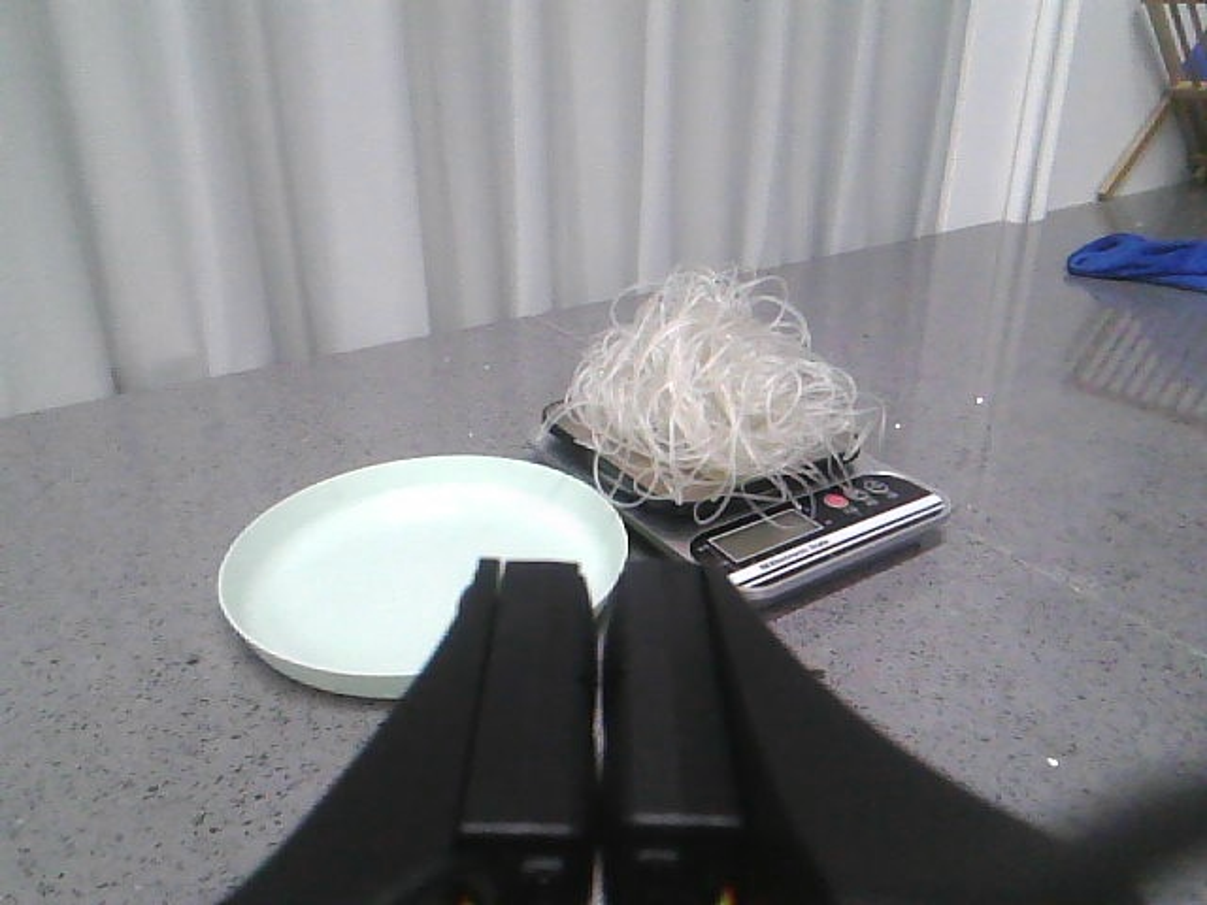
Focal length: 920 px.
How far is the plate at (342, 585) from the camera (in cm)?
43.9
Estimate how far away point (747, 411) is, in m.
0.433
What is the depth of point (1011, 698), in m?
0.363
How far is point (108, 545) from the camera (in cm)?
48.0
